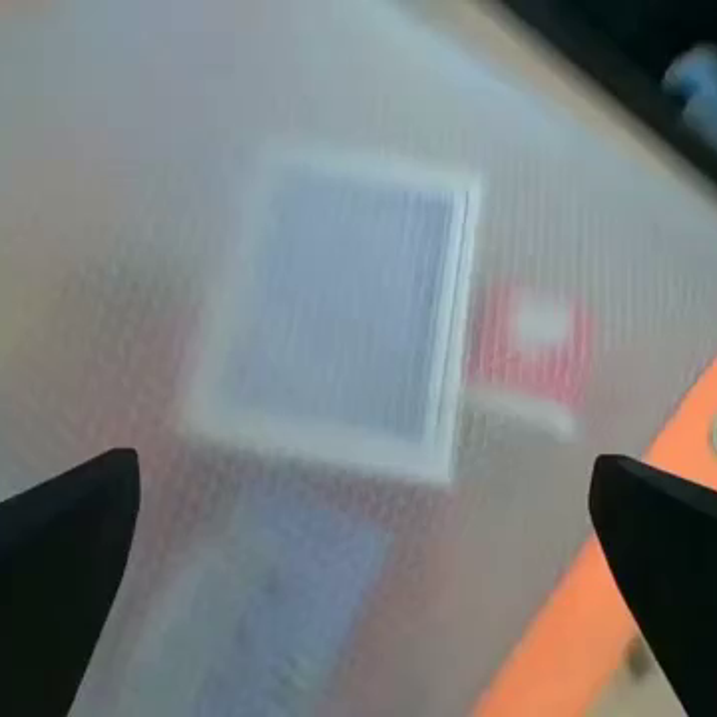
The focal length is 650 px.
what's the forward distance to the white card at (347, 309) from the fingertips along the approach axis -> 0.127 metres
